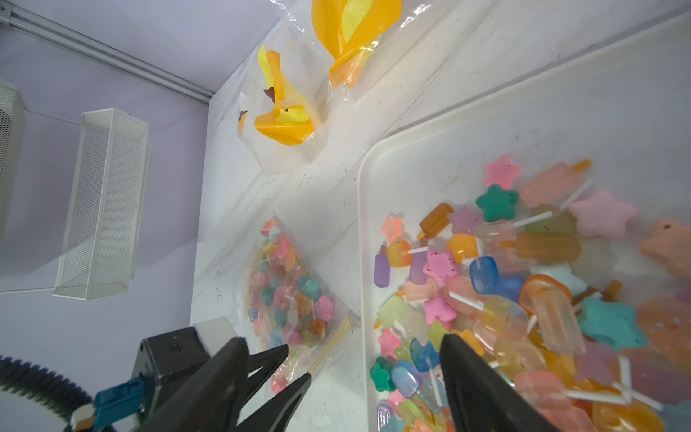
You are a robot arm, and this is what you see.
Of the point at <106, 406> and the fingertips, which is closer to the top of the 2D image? The fingertips are nearer the top of the 2D image than the point at <106, 406>.
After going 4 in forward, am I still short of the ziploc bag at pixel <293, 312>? yep
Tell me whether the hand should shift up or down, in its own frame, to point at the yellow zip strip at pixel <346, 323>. In the gripper frame, pointing straight at the yellow zip strip at pixel <346, 323> requires the gripper to move down.
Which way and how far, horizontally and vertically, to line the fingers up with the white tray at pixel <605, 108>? Just 5.7 in to the right and 3.0 in up.
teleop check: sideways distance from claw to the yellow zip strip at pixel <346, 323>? Close to 0.2 in to the right.
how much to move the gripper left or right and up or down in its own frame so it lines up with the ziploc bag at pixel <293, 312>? In the tool frame, pointing the fingers straight at the ziploc bag at pixel <293, 312> calls for a shift of 2.2 in to the left and 5.6 in down.
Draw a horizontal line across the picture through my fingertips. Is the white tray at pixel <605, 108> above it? Yep.
